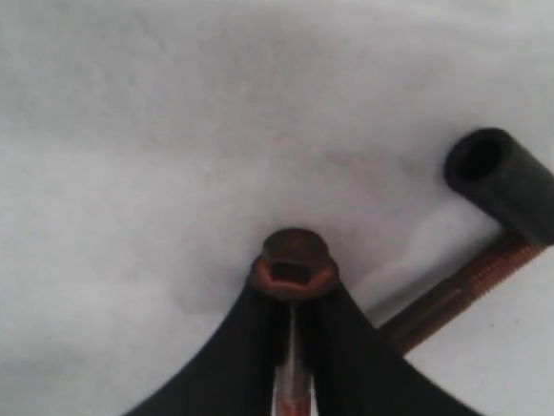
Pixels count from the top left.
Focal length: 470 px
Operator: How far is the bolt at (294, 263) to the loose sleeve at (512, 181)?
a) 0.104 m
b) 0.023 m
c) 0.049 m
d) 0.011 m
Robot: c) 0.049 m
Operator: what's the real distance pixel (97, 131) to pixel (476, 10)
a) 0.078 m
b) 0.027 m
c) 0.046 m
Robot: a) 0.078 m
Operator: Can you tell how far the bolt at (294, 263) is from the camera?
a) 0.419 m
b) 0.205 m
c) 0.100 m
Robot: c) 0.100 m
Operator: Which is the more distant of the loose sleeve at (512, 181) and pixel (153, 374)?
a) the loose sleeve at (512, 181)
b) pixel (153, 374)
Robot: b) pixel (153, 374)
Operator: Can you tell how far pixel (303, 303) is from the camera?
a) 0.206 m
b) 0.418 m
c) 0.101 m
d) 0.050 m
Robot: c) 0.101 m
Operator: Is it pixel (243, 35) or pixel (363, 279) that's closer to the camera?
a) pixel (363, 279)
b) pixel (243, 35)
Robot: b) pixel (243, 35)
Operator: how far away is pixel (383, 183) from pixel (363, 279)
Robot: 0.027 m
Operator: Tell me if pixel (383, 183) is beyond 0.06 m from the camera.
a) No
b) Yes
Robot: b) Yes
